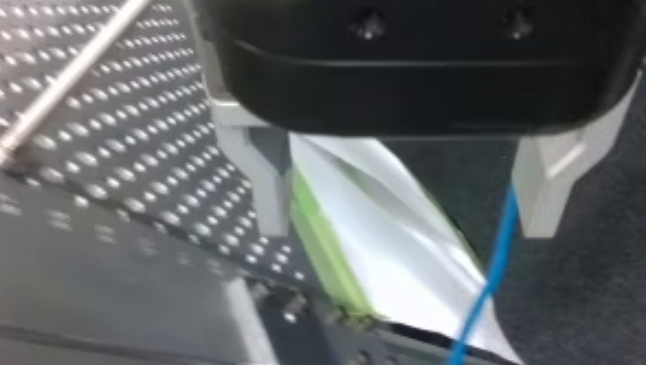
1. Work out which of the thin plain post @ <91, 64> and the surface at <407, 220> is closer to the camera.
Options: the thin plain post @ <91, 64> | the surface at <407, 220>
the thin plain post @ <91, 64>
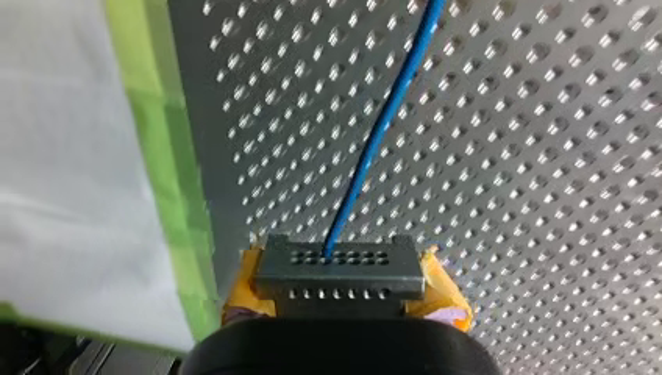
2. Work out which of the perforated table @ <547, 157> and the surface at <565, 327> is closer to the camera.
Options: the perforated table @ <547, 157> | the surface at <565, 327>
the perforated table @ <547, 157>
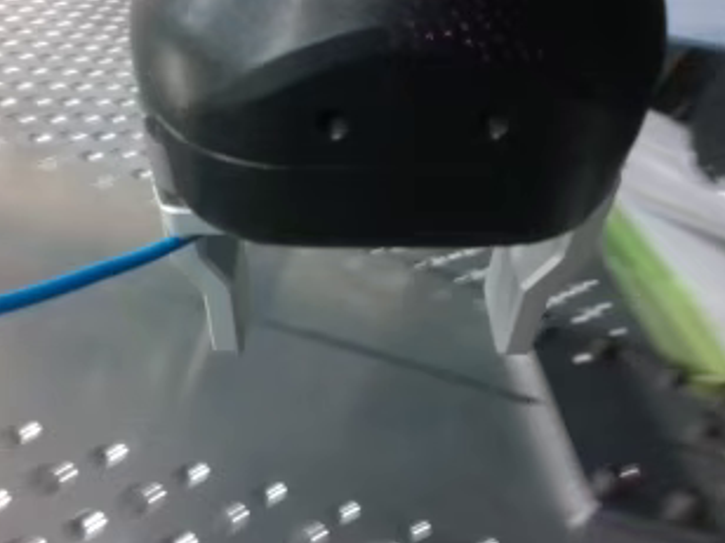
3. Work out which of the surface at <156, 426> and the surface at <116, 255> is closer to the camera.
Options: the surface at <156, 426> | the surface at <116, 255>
the surface at <156, 426>
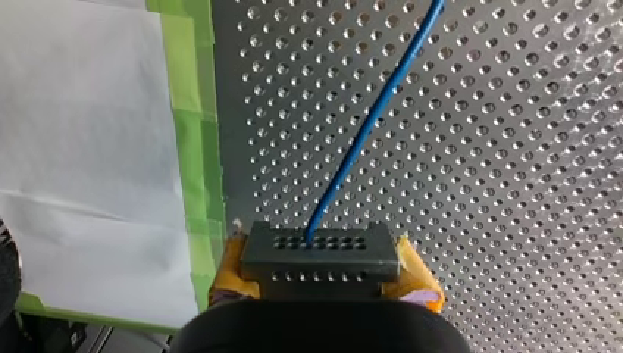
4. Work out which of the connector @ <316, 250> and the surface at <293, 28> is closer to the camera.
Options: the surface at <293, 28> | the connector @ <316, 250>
the connector @ <316, 250>
